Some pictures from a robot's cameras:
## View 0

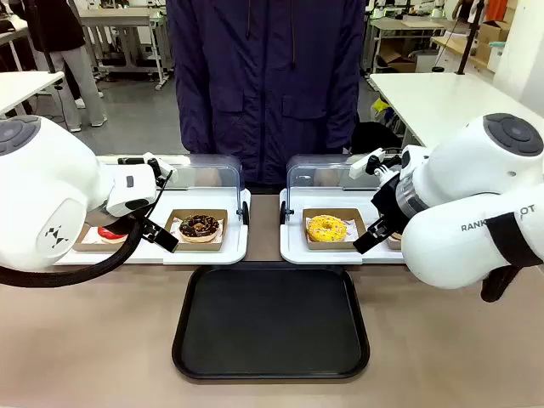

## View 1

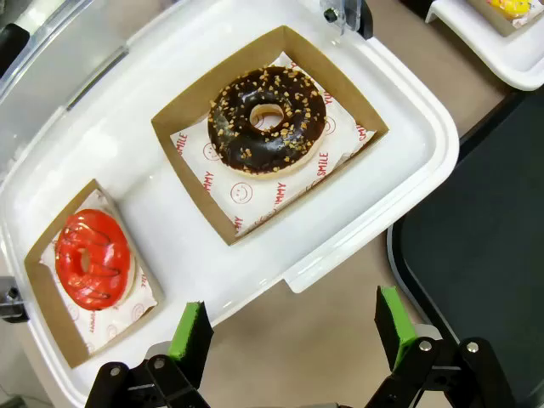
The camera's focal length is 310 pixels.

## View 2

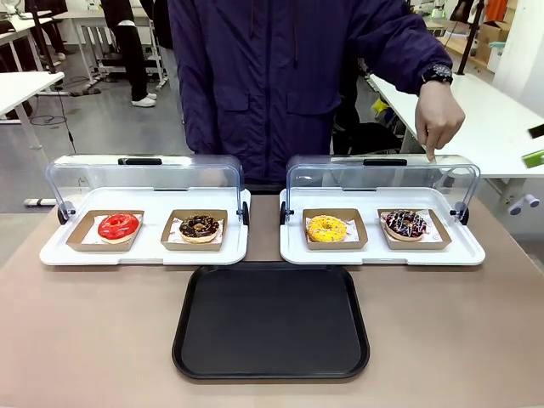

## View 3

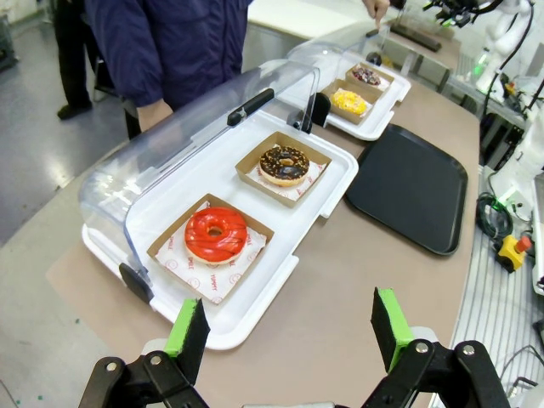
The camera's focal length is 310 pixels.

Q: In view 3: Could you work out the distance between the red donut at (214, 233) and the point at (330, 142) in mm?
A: 368mm.
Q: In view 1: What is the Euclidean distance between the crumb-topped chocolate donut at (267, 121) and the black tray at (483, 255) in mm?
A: 214mm.
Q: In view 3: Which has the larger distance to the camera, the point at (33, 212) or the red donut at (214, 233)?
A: The point at (33, 212).
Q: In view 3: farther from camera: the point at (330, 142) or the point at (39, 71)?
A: The point at (39, 71).
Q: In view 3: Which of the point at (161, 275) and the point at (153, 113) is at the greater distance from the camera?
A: The point at (153, 113).
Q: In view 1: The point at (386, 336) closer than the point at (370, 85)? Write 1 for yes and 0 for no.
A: 1
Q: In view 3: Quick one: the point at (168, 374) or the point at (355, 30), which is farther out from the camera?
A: The point at (355, 30).
